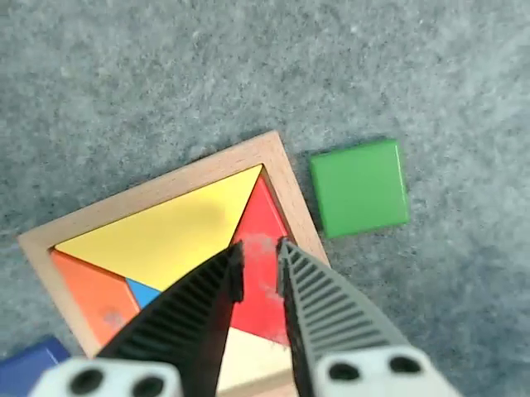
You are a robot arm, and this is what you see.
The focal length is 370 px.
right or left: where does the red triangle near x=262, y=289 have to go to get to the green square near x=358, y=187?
Right.
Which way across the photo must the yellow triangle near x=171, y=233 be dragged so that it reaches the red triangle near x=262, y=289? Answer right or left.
Right.
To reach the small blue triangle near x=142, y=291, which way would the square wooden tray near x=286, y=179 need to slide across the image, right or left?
Left.
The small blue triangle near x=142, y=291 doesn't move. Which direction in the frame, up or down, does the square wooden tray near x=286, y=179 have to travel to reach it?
Down.
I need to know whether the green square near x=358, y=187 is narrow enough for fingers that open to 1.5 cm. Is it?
No.
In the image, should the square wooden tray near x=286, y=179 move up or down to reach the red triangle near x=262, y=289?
Down.
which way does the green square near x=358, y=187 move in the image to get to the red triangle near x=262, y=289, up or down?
Down.
